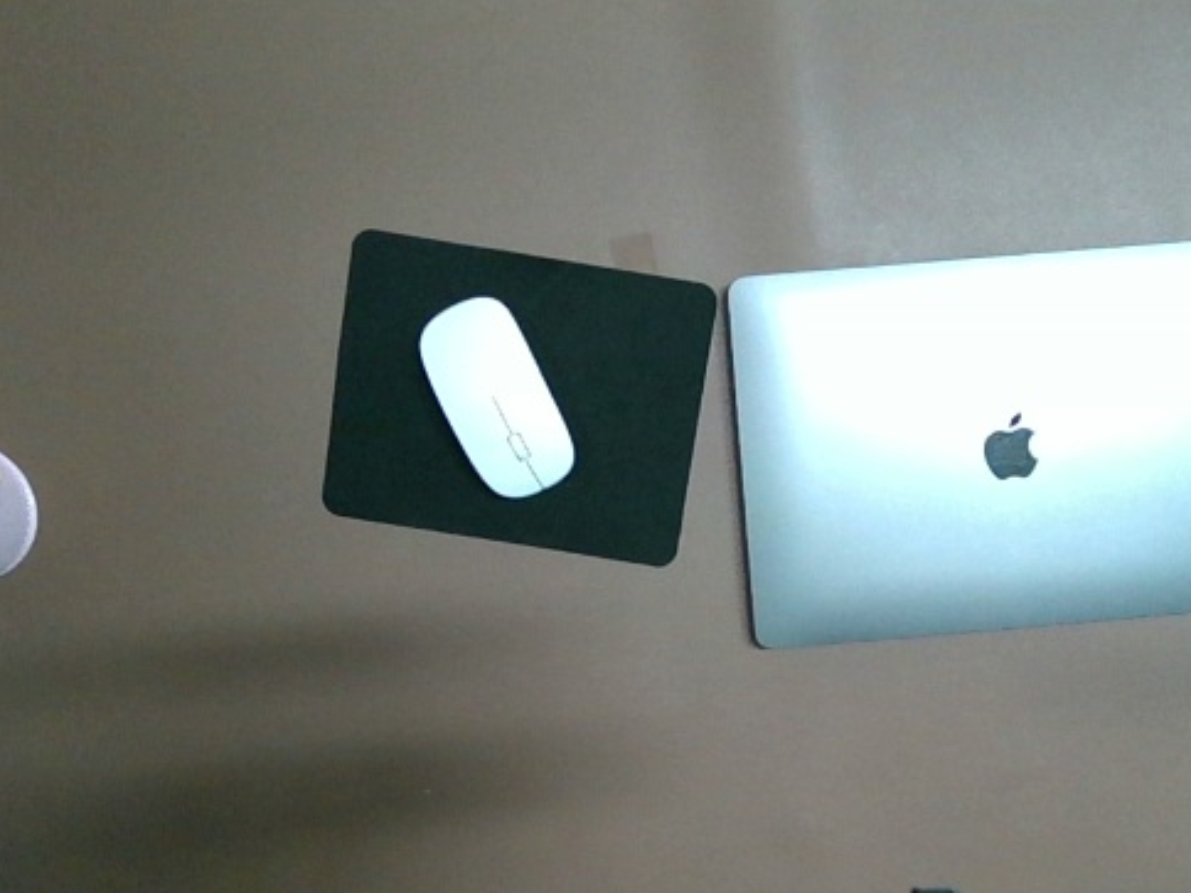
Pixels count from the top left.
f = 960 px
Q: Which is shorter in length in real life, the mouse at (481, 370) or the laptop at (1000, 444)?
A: The mouse.
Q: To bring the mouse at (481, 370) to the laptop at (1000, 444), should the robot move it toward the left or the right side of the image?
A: Right.
